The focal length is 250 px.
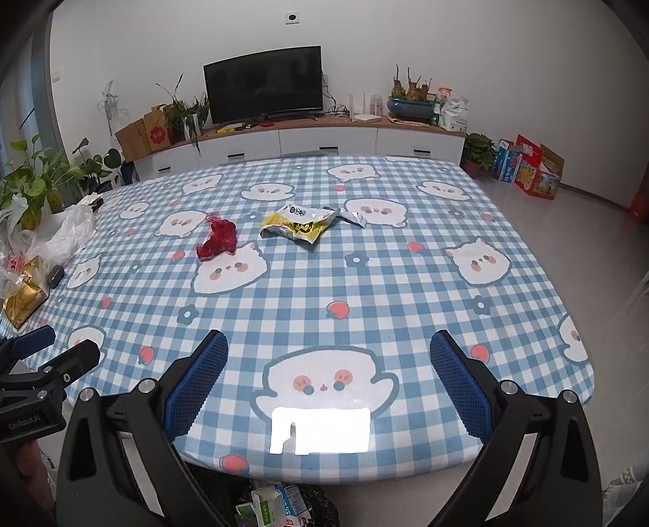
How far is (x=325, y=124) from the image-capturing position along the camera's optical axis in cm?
126.9

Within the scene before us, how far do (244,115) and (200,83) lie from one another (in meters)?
0.439

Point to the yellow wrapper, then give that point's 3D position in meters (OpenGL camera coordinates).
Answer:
(301, 225), at (-0.031, 0.051, -0.332)

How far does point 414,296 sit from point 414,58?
1.607 metres

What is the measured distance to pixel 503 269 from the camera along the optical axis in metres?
0.287

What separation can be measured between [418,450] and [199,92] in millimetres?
1929

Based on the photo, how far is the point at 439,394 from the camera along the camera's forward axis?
0.185 meters

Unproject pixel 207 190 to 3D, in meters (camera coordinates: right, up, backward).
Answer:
(-0.246, 0.153, -0.476)

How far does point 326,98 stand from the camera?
4.362 feet

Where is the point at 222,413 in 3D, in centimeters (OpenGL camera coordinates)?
(-9.1, -13.2, -18.0)

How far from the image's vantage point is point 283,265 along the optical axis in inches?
12.18

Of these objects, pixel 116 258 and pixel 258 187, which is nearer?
pixel 116 258

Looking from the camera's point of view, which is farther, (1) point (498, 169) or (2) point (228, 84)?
(1) point (498, 169)

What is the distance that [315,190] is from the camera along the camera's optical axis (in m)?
0.444

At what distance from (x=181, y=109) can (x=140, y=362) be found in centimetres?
162.5

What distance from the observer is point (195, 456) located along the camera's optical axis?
148mm

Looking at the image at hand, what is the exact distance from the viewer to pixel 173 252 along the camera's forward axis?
339 millimetres

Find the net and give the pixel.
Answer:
(218, 239)
